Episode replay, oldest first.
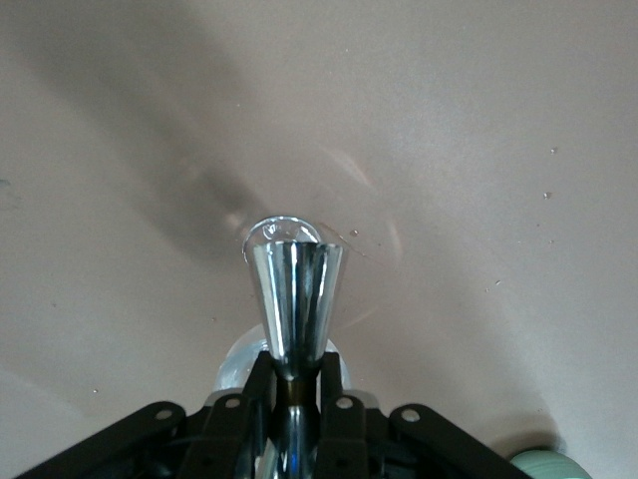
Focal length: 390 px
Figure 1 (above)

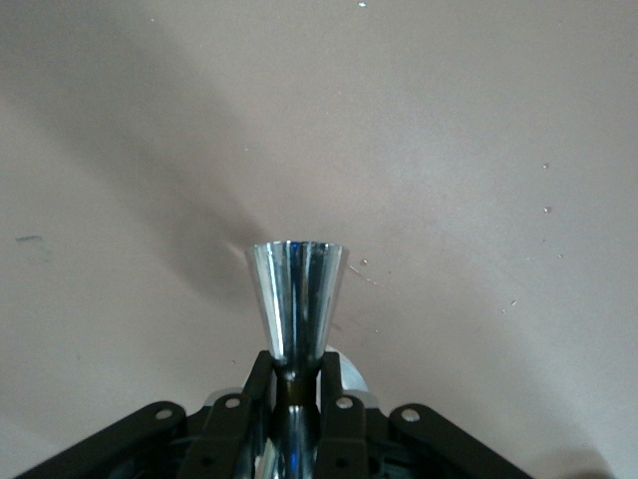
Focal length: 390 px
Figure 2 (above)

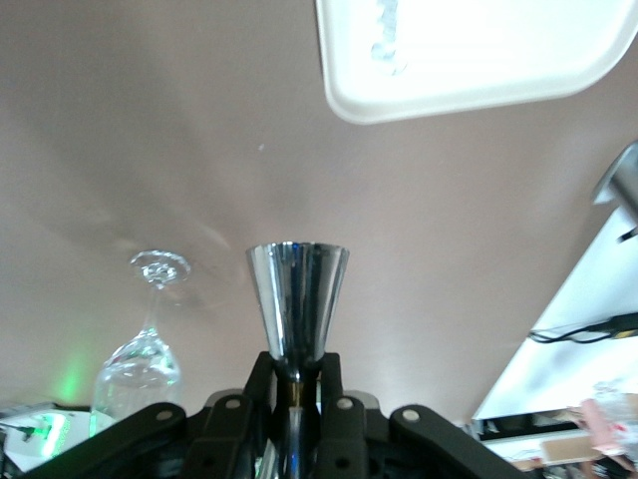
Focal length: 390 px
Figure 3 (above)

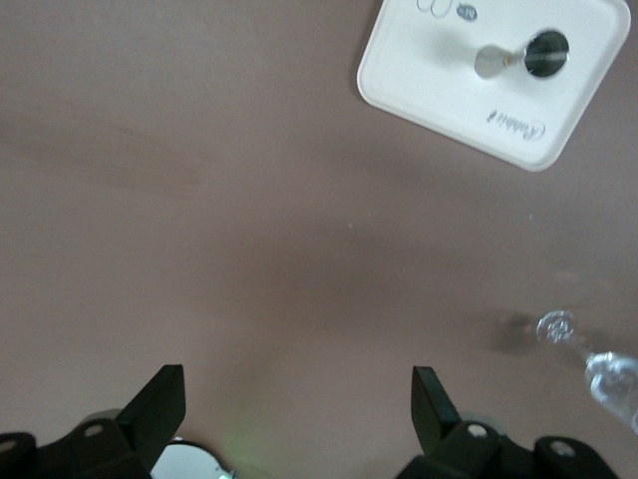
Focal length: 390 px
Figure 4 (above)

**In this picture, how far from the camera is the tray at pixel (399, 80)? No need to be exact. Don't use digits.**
four hundred ninety-two millimetres

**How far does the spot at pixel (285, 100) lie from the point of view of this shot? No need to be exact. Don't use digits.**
four hundred ninety-two millimetres

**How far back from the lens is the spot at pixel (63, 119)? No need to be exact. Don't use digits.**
four hundred seventy-eight millimetres

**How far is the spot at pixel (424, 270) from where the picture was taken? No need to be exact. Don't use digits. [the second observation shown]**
three hundred forty-seven millimetres

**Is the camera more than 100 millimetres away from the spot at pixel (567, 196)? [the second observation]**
yes

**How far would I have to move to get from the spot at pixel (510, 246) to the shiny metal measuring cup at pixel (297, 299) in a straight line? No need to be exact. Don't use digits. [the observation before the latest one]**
four hundred thirty-six millimetres

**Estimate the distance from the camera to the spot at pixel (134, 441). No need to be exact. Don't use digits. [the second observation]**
ninety-nine millimetres

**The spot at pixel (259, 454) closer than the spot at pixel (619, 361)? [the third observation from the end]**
yes

